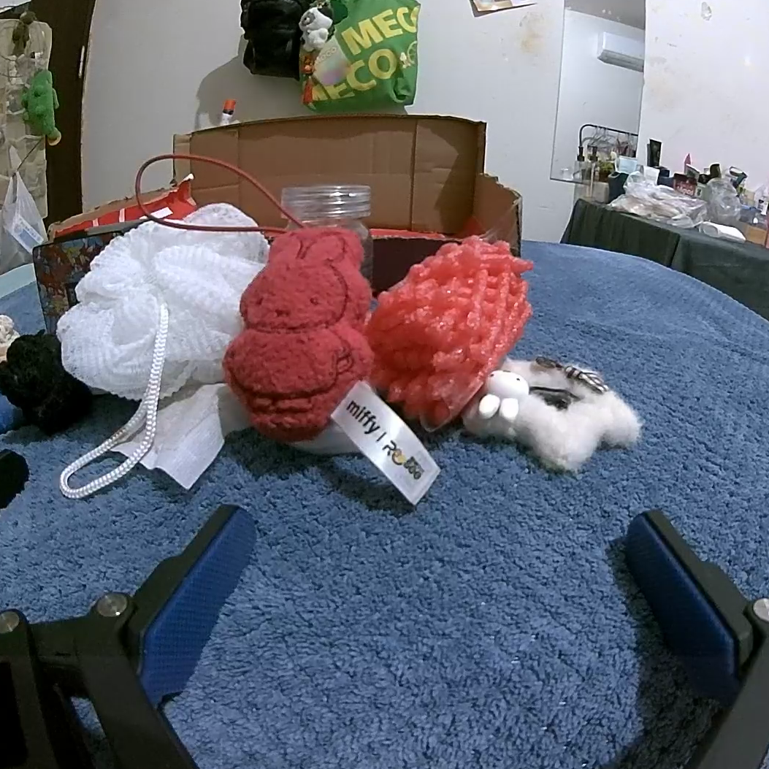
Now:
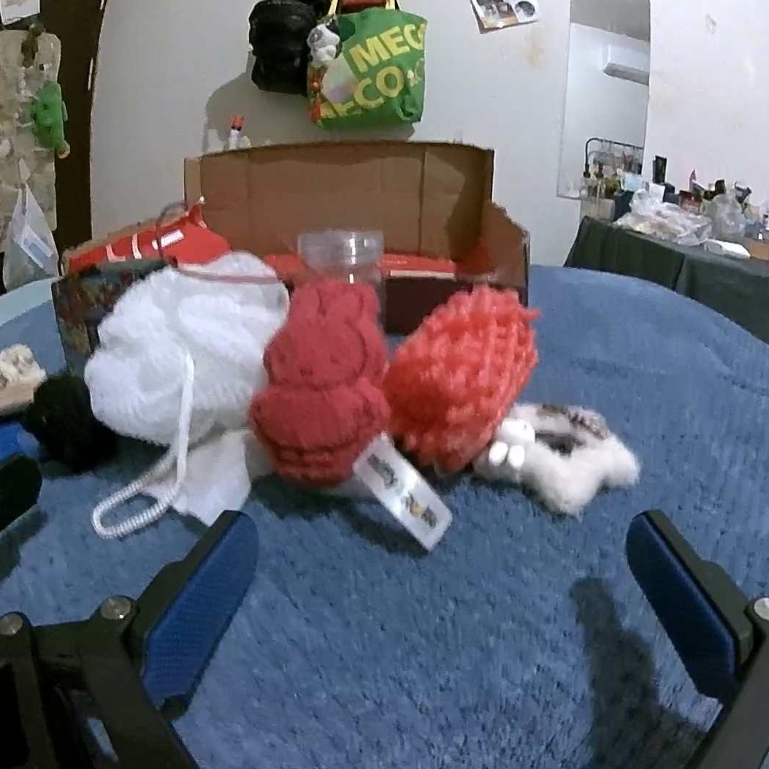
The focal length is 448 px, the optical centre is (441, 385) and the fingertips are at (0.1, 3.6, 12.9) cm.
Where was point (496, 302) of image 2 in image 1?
[486, 251]
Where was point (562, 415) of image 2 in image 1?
[558, 370]
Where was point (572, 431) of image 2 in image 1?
[569, 386]
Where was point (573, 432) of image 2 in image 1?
[570, 387]
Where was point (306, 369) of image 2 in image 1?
[282, 309]
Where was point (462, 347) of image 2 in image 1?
[450, 291]
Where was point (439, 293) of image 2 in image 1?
[428, 249]
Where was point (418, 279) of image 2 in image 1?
[407, 239]
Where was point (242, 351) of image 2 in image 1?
[219, 301]
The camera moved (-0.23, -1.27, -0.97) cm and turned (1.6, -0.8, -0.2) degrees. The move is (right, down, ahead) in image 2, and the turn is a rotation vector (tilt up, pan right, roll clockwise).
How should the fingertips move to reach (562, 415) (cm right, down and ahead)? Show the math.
Same point in image 1: (558, 370)
Lens distortion: small
Corrected for the turn = (558, 370) rotated by (-1.6, 0.8, 0.2) degrees = (565, 383)
Disparity in y = 383 − 415 = -32 px
Pixels from centre = 383 − 385 = -2 px
Depth = (focal length × move down − pixels from centre × move ahead) ÷ disparity = (448 × (-1.27) − (-2) × (-0.97)) ÷ (-32) = (-568.96 − 1.94) ÷ (-32) = -570.9 ÷ (-32) = 17.8 cm
Right of the camera ≈ 5.0 cm
Down from the camera ≈ 1.2 cm
From the fingertips = (right, down, depth) − fingertips = (5.0, 1.2, 17.8) − (0.1, 3.6, 12.9) = (4.9, -2.4, 4.9) cm
Would closing now pinch that exact spot? no
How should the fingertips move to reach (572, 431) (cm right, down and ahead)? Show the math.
Same point in image 1: (569, 386)
Lens distortion: small
Corrected for the turn = (569, 386) rotated by (-1.6, 0.8, 0.2) degrees = (576, 399)
Disparity in y = 399 − 431 = -32 px
Pixels from centre = 399 − 385 = 14 px
Depth = (focal length × move down − pixels from centre × move ahead) ÷ disparity = (448 × (-1.27) − 14 × (-0.97)) ÷ (-32) = (-568.96 − (-13.58)) ÷ (-32) = -555.38 ÷ (-32) = 17.4 cm
Right of the camera ≈ 5.3 cm
Down from the camera ≈ 1.8 cm
From the fingertips = (right, down, depth) − fingertips = (5.3, 1.8, 17.4) − (0.1, 3.6, 12.9) = (5.2, -1.8, 4.5) cm
Would closing now pinch that exact spot? no
